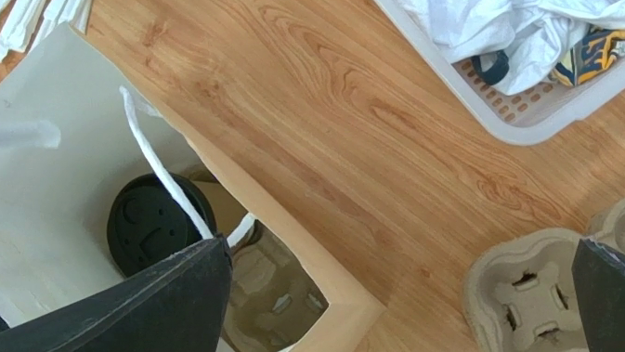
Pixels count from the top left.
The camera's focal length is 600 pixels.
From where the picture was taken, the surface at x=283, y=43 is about 61.9 cm away.
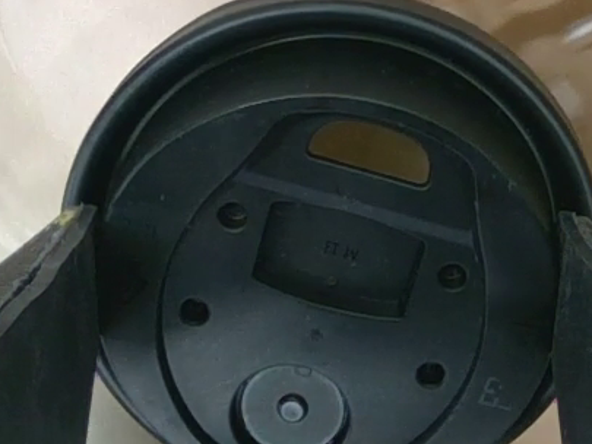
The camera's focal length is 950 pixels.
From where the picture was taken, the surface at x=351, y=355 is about 14.5 cm away.
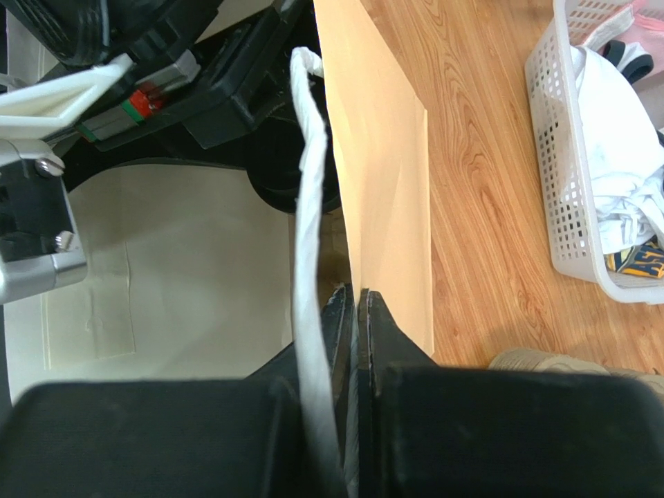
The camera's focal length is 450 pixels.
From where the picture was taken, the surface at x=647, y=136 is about 48.6 cm away.
